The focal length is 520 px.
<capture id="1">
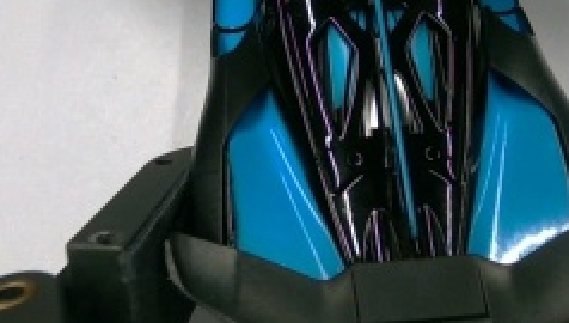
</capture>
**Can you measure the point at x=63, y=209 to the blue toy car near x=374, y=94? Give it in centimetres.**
The vector from the point at x=63, y=209 to the blue toy car near x=374, y=94 has a length of 7.5 centimetres.

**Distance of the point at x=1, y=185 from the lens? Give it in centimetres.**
The camera is separated from the point at x=1, y=185 by 12.0 centimetres.

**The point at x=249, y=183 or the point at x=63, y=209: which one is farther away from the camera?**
Checking the point at x=249, y=183 against the point at x=63, y=209, the farther from the camera turns out to be the point at x=63, y=209.

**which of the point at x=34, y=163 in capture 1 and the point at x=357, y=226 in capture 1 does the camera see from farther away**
Of the two, the point at x=34, y=163 in capture 1 and the point at x=357, y=226 in capture 1, the farther is the point at x=34, y=163 in capture 1.

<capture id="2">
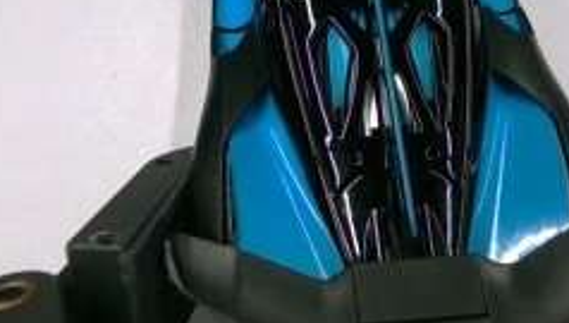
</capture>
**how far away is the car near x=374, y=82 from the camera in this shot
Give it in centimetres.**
Looking through the camera, the car near x=374, y=82 is about 7.6 centimetres away.

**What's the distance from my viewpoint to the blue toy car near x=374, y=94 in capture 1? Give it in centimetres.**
Looking through the camera, the blue toy car near x=374, y=94 in capture 1 is about 7.6 centimetres away.

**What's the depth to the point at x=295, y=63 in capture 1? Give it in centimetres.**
The estimated depth of the point at x=295, y=63 in capture 1 from the camera is 8.1 centimetres.

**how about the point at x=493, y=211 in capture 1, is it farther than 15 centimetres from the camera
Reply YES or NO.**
NO

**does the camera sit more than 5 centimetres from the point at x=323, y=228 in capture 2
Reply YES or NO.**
YES

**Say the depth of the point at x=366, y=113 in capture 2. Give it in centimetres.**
Measured from the camera, the point at x=366, y=113 in capture 2 is 7.5 centimetres away.

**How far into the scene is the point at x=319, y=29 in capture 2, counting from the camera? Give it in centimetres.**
The point at x=319, y=29 in capture 2 is at a depth of 8.0 centimetres.

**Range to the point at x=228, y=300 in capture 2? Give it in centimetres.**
The distance between the camera and the point at x=228, y=300 in capture 2 comes out to 6.4 centimetres.

